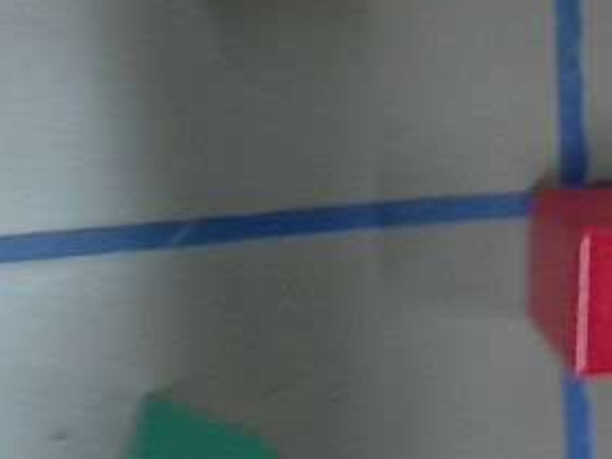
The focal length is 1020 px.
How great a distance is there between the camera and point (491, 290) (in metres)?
0.37

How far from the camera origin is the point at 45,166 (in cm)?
34.7

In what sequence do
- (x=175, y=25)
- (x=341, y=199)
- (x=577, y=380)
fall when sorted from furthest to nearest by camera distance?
(x=577, y=380) → (x=341, y=199) → (x=175, y=25)

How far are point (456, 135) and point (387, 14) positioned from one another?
0.161 ft

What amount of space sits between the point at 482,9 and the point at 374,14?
0.04 m

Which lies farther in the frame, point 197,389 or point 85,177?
point 197,389

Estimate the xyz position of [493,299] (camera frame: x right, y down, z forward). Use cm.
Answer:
(6.7, 2.4, 37.5)

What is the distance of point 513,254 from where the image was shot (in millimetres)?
371

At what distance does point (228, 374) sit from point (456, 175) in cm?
10.8

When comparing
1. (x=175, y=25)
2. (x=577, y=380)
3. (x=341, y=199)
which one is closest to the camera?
(x=175, y=25)

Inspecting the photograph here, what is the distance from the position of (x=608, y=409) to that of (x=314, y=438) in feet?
0.36

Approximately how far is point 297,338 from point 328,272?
0.03 metres

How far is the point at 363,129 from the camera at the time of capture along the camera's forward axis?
0.35 meters

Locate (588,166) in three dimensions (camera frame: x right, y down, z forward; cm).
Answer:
(9.8, -2.2, 36.3)

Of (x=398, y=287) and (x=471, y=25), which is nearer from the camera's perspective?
(x=471, y=25)

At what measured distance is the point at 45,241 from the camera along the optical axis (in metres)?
0.35

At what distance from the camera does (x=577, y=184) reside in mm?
365

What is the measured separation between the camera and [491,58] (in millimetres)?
348

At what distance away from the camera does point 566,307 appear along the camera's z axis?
333 mm

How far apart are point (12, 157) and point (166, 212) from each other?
56mm

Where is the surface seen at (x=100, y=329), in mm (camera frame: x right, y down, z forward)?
(-73, 36, 367)

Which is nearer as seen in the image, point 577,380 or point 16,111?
point 16,111

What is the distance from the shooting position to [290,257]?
364 mm
